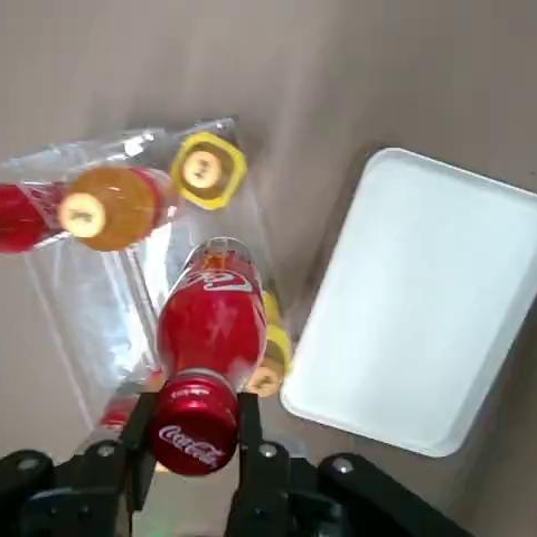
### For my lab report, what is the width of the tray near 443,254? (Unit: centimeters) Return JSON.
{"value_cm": 26.9}

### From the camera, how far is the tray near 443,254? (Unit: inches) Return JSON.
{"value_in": 22.0}

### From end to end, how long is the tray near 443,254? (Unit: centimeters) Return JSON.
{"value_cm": 38.0}

